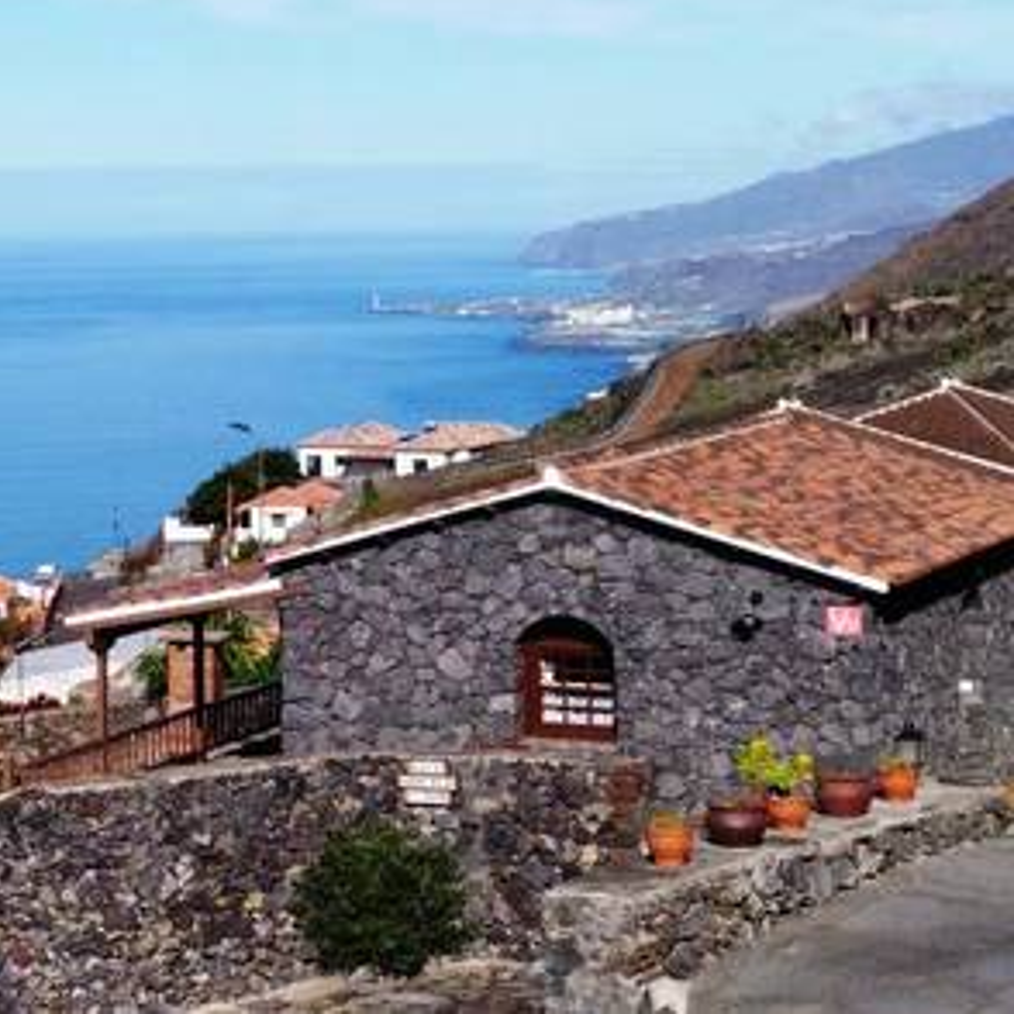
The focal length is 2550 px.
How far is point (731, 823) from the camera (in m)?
14.609
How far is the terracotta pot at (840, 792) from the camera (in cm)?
1566.4
